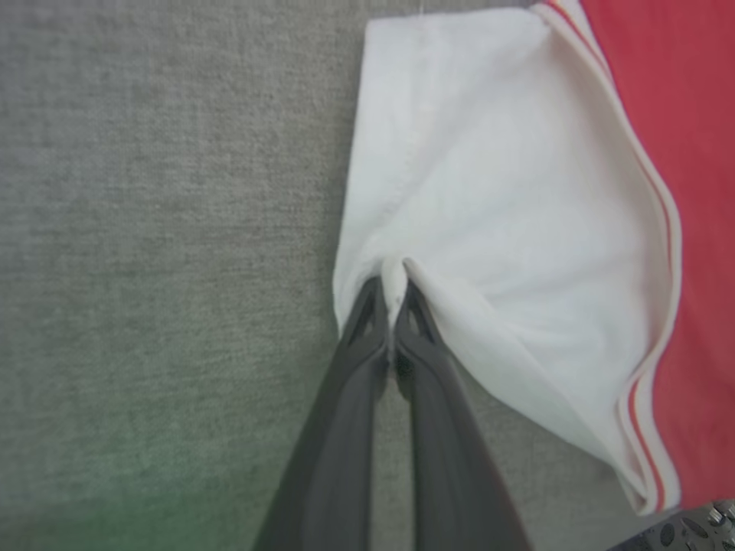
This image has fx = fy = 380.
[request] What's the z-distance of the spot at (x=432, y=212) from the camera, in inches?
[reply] Around 4.0 inches.
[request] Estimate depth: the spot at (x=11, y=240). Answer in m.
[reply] I'd estimate 0.074 metres.
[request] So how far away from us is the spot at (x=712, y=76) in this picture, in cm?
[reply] The spot at (x=712, y=76) sits about 13.7 centimetres away.
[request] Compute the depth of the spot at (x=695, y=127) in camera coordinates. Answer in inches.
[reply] Approximately 5.3 inches.
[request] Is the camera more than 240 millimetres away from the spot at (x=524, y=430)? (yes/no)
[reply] no
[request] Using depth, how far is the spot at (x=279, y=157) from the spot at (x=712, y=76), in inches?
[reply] Looks like 6.9 inches.
